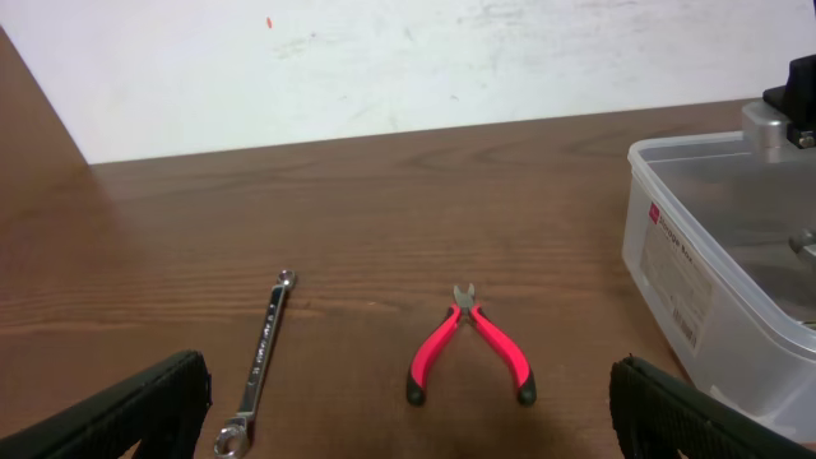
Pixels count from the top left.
**Question:** how far is the red pliers seen at [466, 307] off the gripper centerline, left or right? Roughly is fine. Don't use digits.
**Answer:** right four centimetres

**Question:** quick check: the container seen at [721, 203] left or right of the tool tip
**Answer:** right

**Question:** Tell the distance of the fingers tips to the wrench seen at [233, 440]. Roughly is fine. Don't use digits.
**Answer:** twenty-one centimetres

**Question:** Report the depth value at the red pliers seen at [466, 307]. Roughly is fine. Don't use digits.
**Answer:** thirty-one centimetres

**Question:** Depth estimate for the container seen at [721, 203], please. Roughly is fine. Don't use digits.
**Answer:** thirty-three centimetres

